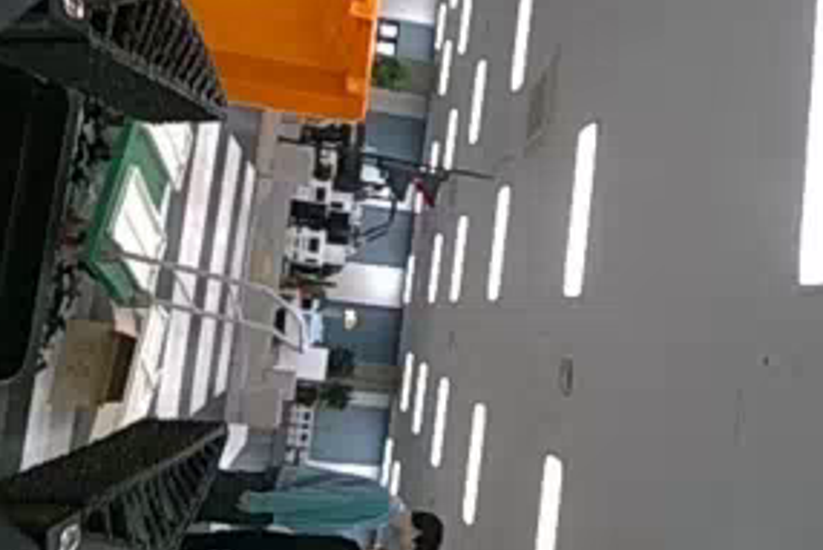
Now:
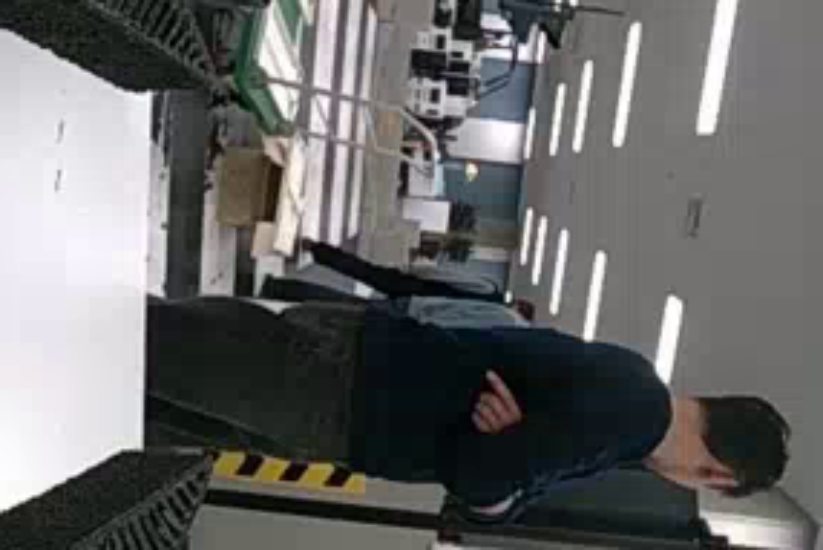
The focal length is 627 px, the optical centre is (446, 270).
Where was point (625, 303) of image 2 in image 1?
[505, 461]
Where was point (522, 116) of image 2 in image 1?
[401, 262]
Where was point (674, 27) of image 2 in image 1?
[539, 195]
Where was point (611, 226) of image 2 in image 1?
[489, 379]
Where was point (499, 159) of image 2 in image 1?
[379, 303]
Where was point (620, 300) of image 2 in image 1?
[500, 457]
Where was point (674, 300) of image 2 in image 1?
[554, 461]
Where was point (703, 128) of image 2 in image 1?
[570, 289]
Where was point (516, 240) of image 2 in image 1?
[397, 385]
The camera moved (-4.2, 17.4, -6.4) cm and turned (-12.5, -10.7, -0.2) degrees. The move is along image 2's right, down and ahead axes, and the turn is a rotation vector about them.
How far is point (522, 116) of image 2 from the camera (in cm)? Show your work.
Same point in image 1: (401, 262)
Lens distortion: small
Corrected for the turn = (401, 262) rotated by (12.5, 10.7, 0.2) degrees = (520, 122)
Parallax in y = 122 - 116 = 6 px, too small to triangulate
Depth by eye ~ 1015.9 cm
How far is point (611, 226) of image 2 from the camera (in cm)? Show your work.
Same point in image 1: (489, 379)
Lens distortion: small
Corrected for the turn = (489, 379) rotated by (12.5, 10.7, 0.2) degrees = (608, 242)
Parallax in y = 242 - 226 = 16 px
Pixels from centre = 242 - 270 = -28 px
Depth = (focal length * move down - pixels from centre * move ahead) / parallax = (627 * 17.4 - (-28) * (-6.4)) / 16 = (10909.8 - 179.2) / 16 = 10730.6 / 16 = 670.7 cm
